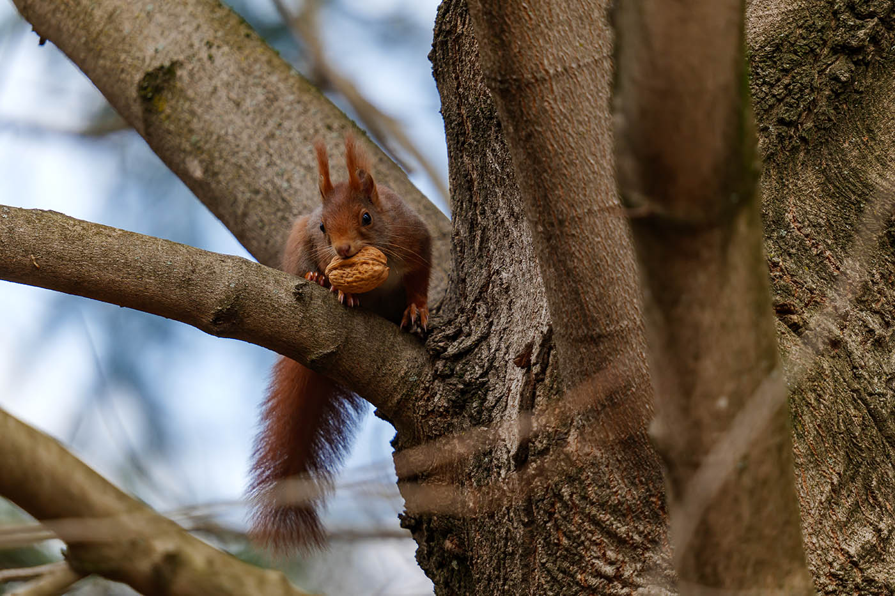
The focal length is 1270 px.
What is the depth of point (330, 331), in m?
0.716
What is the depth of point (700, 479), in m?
0.487
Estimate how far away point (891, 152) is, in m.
0.746
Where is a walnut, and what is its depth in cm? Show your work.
Pixel: (358, 271)
Edge pixels: (329, 278), (387, 261)
Apparent size = √((387 − 329)² + (278 − 261)²) = 60 px
Real size ≈ 3.9 cm
Depth = focal length × real size / apparent size = 1270 × 3.9 / 60 = 82.5 cm
